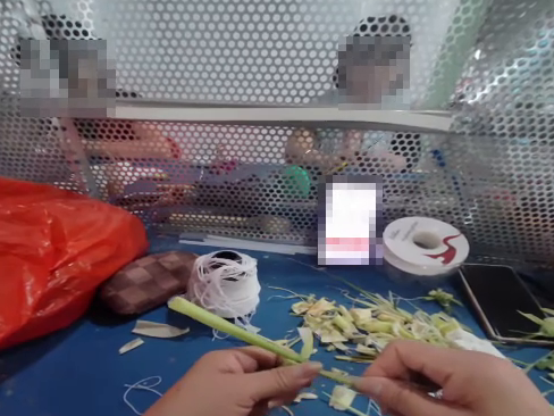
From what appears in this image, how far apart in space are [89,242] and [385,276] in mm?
389

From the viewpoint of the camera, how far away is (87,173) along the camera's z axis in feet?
1.750

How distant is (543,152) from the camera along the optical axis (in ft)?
1.552

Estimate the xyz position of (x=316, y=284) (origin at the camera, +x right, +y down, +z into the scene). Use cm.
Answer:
(5.6, 13.8, 47.8)

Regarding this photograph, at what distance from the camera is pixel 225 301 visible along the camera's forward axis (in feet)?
1.169

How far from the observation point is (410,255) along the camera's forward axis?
1.563ft

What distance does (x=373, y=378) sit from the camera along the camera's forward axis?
0.185 m

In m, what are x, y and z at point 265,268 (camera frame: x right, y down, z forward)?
(-0.017, 0.120, 0.522)

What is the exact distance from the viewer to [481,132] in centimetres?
46.7

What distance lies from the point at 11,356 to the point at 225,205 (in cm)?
42.8

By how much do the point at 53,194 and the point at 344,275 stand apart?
0.431 meters

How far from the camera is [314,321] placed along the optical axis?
15.28 inches

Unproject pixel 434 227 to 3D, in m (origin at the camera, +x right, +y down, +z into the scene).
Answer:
(0.219, 0.038, 0.513)

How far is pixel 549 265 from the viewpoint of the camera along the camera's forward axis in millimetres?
555

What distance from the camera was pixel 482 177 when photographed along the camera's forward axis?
0.500 meters

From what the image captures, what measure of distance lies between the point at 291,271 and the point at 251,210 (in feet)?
0.575
